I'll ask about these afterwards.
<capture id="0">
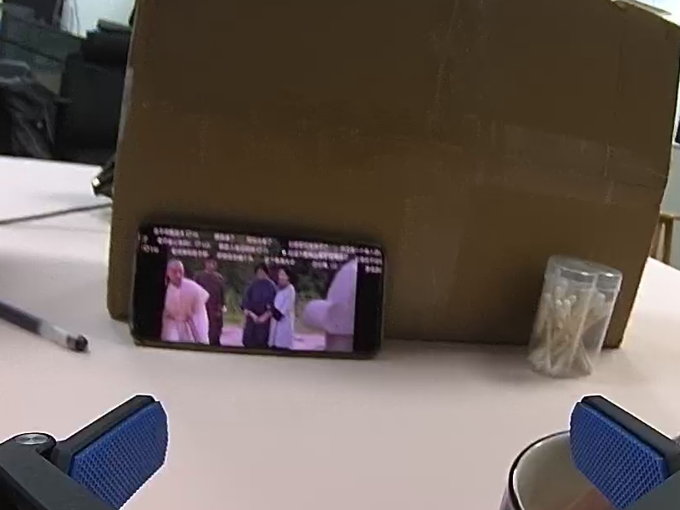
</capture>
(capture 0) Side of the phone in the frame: left.
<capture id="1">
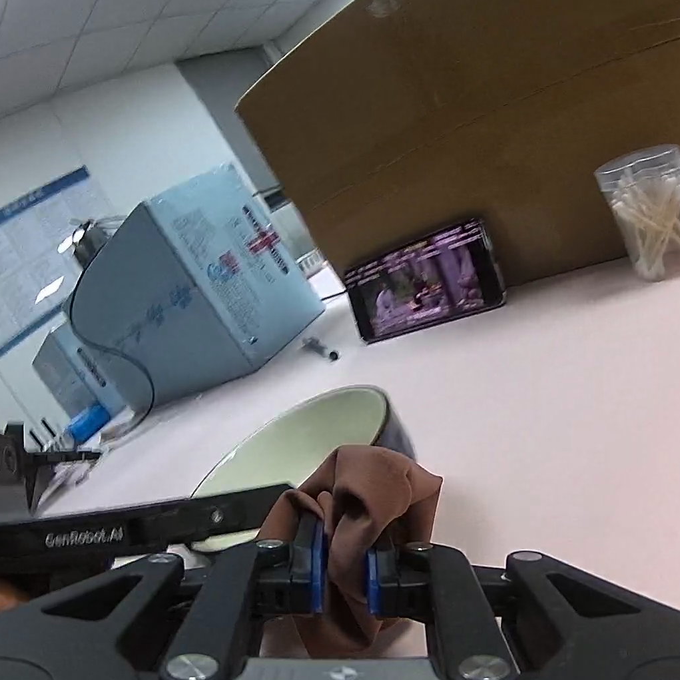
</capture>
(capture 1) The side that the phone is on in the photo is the right.
